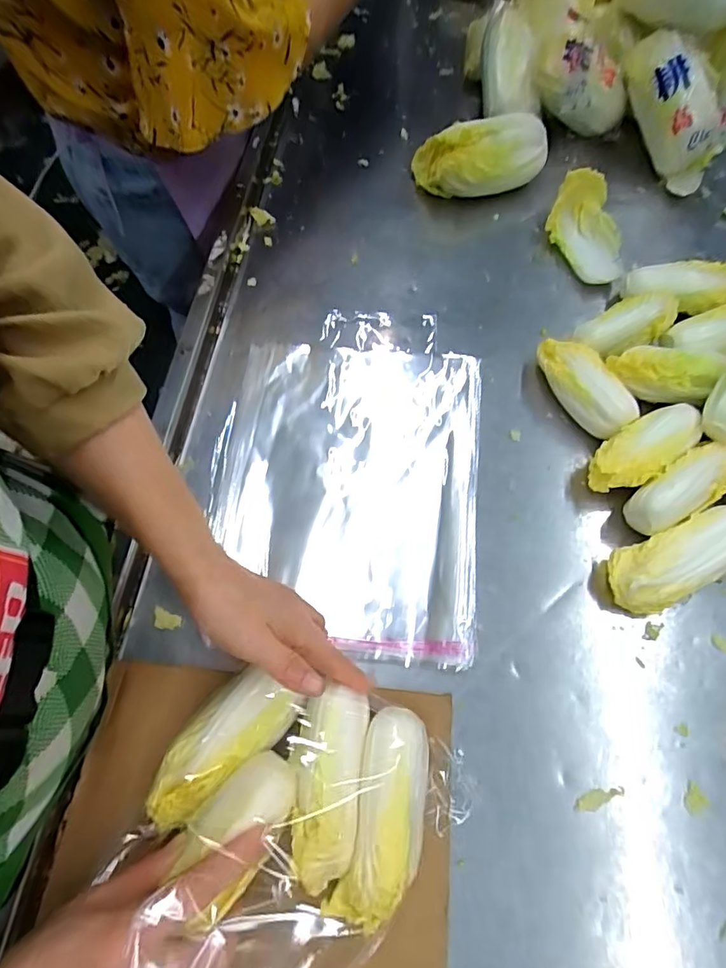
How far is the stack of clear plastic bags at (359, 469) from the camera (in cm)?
47.5
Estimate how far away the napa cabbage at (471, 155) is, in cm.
61.8
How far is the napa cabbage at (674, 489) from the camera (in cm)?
42.9
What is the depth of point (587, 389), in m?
0.458
